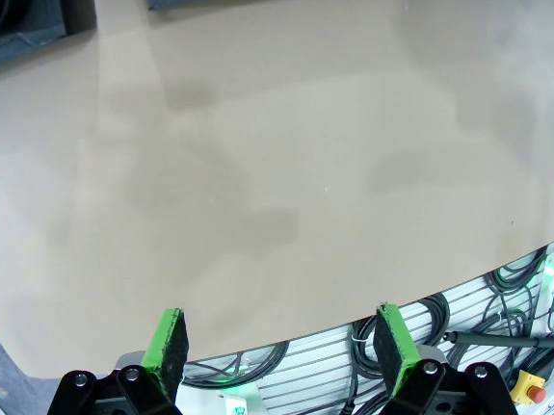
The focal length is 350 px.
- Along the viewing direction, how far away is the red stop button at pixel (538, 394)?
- 0.528m
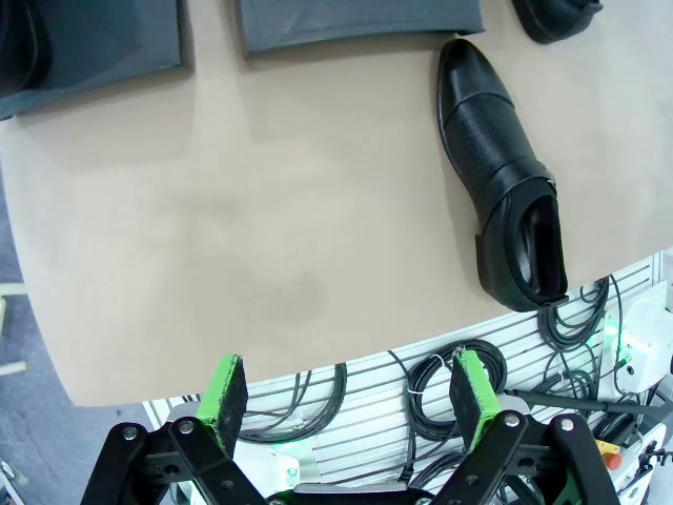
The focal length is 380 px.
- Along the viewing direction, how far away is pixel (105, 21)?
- 0.229m
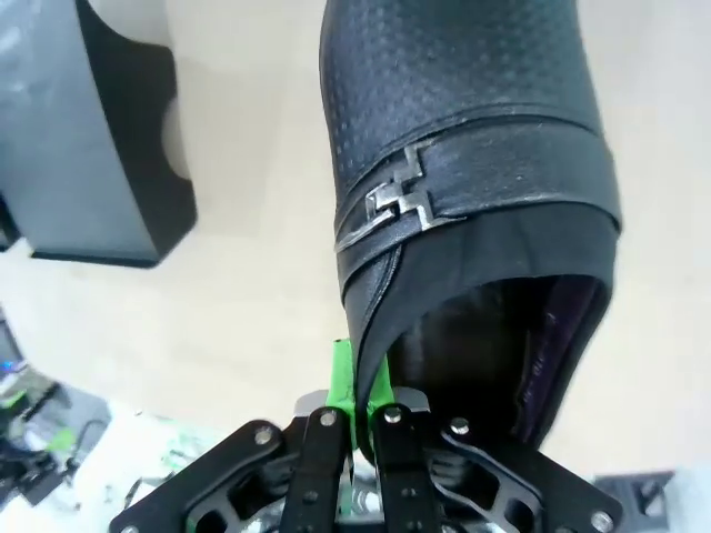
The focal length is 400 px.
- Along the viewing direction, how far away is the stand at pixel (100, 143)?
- 0.238m
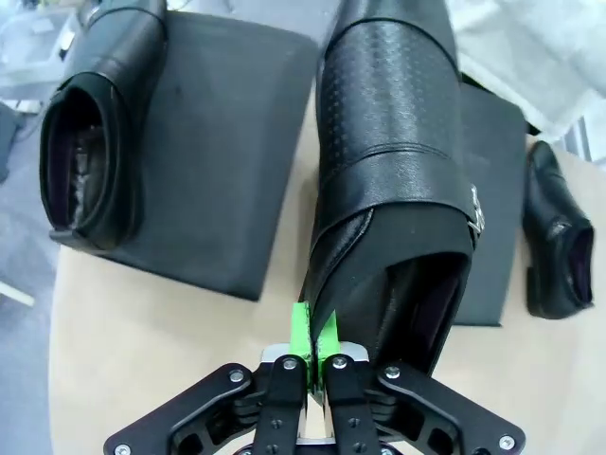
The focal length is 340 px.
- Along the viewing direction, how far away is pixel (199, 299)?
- 0.350m
